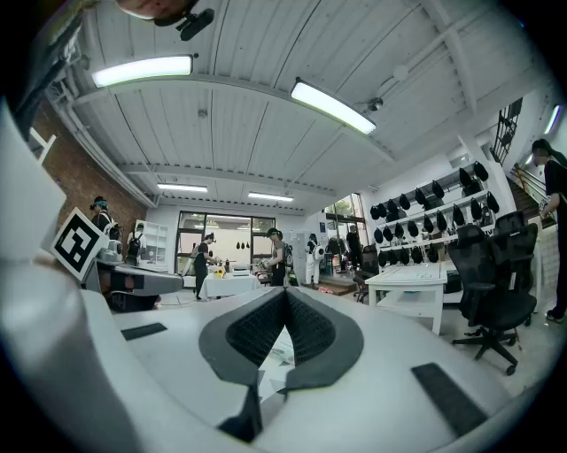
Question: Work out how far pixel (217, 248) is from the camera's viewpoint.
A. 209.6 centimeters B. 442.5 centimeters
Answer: B

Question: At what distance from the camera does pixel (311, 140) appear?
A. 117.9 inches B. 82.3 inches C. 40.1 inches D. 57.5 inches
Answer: B

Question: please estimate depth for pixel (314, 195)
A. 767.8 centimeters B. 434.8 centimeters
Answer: B

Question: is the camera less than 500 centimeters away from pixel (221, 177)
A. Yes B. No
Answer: A

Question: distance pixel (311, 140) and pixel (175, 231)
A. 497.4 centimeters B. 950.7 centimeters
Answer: A

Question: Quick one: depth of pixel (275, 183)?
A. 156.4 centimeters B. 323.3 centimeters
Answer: B

